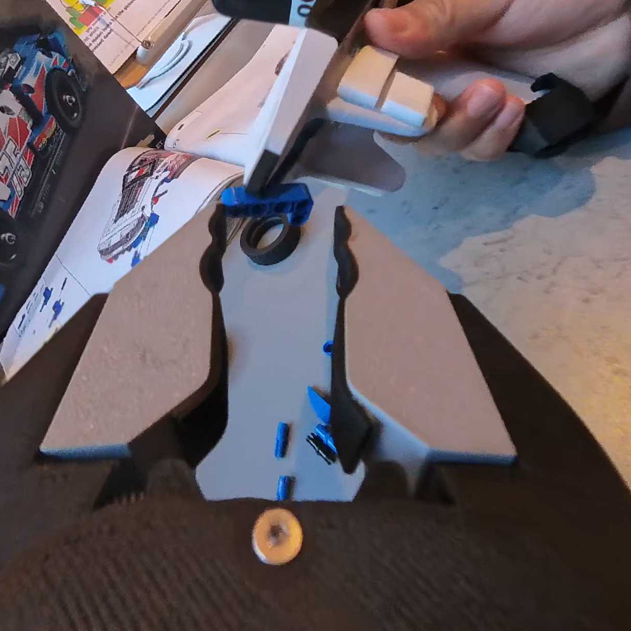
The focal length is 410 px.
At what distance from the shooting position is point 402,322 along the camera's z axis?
0.089 m

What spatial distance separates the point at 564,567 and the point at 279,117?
0.127 meters

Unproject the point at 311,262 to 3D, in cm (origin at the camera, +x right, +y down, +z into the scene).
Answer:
(-0.4, -3.6, 26.7)

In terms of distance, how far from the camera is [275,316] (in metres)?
0.260

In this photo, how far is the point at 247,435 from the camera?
23.3 centimetres

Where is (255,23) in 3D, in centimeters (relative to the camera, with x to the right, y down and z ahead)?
(-8.4, -40.4, 50.8)

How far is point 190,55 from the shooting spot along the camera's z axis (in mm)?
560

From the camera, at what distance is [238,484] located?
22.3cm

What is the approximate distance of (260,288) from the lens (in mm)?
277

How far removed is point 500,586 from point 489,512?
0.42 inches

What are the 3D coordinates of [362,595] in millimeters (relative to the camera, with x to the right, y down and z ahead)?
(5, 30, 51)

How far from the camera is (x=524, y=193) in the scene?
219 millimetres

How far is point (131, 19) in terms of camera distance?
43.9 cm

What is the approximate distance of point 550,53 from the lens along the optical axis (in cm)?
17.9
